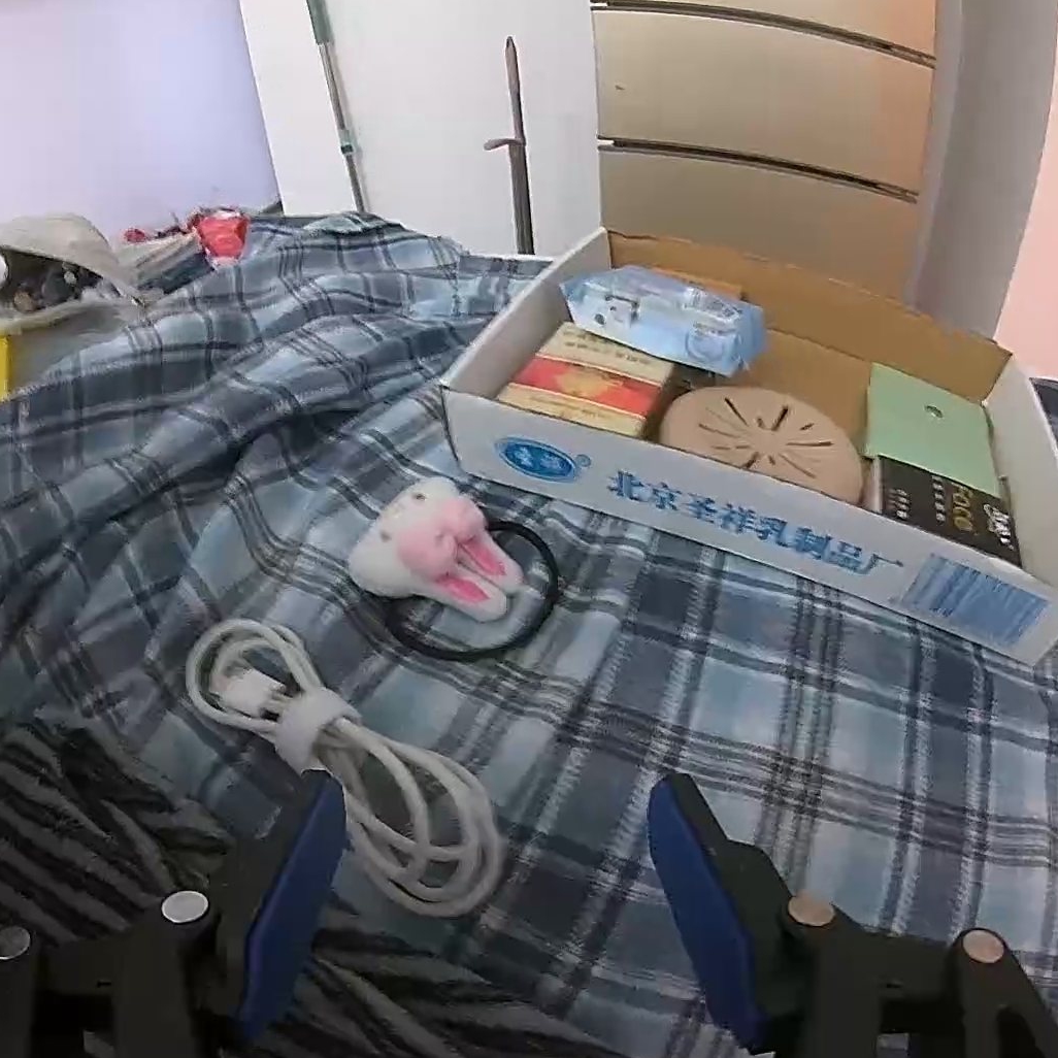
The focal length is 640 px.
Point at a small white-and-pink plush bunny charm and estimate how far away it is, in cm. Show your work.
Location: (430, 543)
Edges: (380, 515), (505, 612)
Size in the image = sqrt((505 - 380)^2 + (612 - 515)^2) = 158 px
Real size ≈ 5.0 cm
Depth = focal length * real size / size in the image = 640 * 5.0 / 158 = 20.3 cm
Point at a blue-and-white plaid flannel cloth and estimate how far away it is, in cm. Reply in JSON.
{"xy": [40, 581], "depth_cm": 19.3}
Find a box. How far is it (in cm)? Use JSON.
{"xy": [831, 329], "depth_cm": 27.8}
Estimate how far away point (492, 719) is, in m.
0.178
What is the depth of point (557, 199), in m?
1.297
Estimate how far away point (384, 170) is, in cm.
132.2
